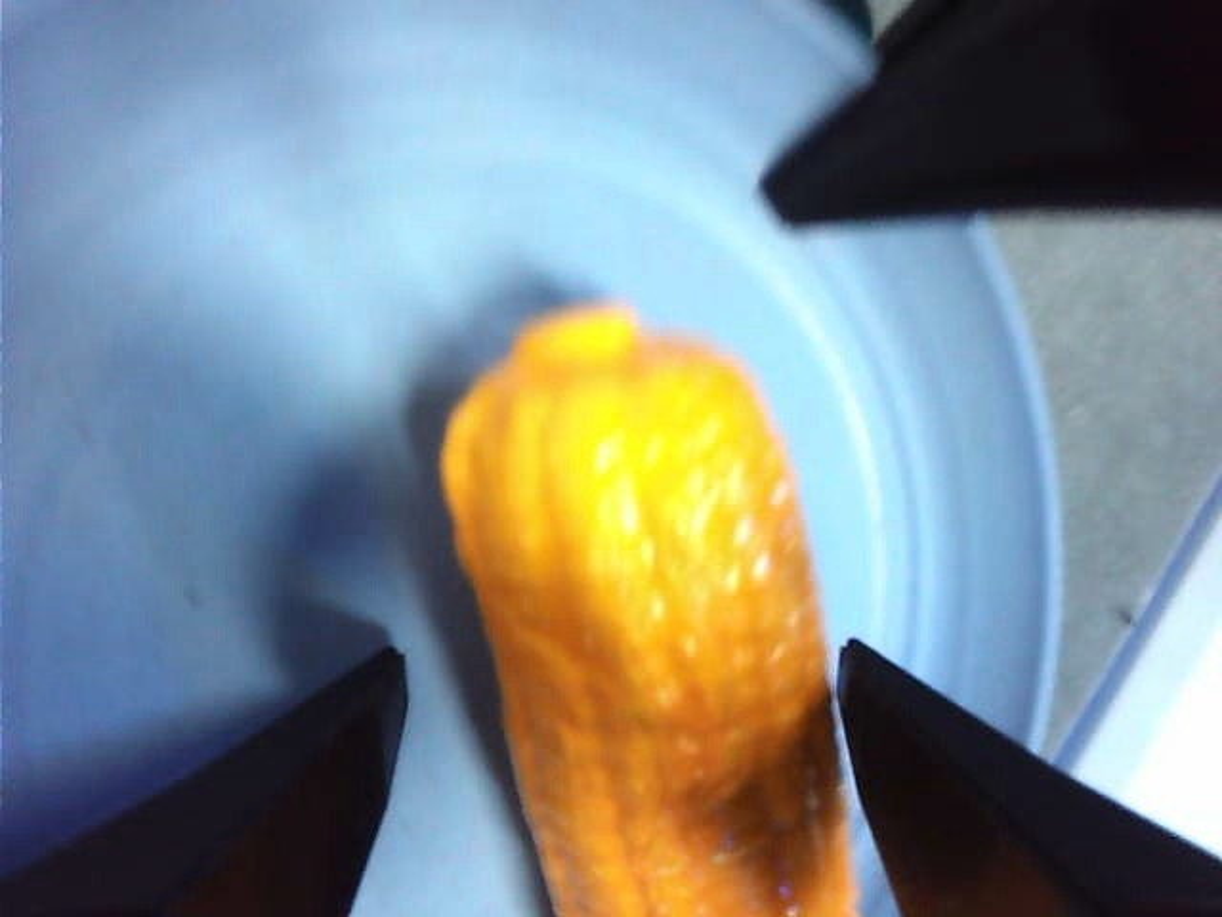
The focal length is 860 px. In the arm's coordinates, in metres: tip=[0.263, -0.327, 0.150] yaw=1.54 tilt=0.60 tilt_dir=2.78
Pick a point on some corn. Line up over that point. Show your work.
Corn: pixel (648, 612)
Where the gripper would land: (632, 667)
Error right in the image ≈ -0.002 m
Error up in the image ≈ 0.007 m
Image right, in the arm's axes = (cos(yaw), sin(yaw)) = (cos(1.54), sin(1.54)) = (0.031, 1.000)
Image up, in the arm's axes = (-sin(yaw), cos(yaw)) = (-1.000, 0.031)
Move = error right * image right + error up * image up = -0.002 * (0.031, 1.000) + 0.007 * (-1.000, 0.031) = (-0.007, -0.002) m
Target = tip + move = (0.263, -0.327) + (-0.007, -0.002) = (0.256, -0.329) m
Distance to move = sqrt((-0.007)^2 + (-0.002)^2) = 0.007 m
Lined up to begin with (within 0.02 m)? 0.007 < 0.02, so yes
